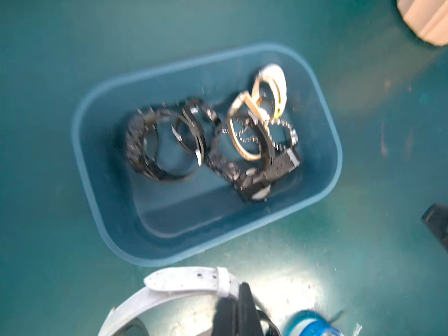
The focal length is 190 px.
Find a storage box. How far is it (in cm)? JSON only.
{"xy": [324, 125], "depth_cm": 20.3}
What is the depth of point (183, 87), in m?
0.197
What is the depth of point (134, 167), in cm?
19.0
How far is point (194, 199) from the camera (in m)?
0.227
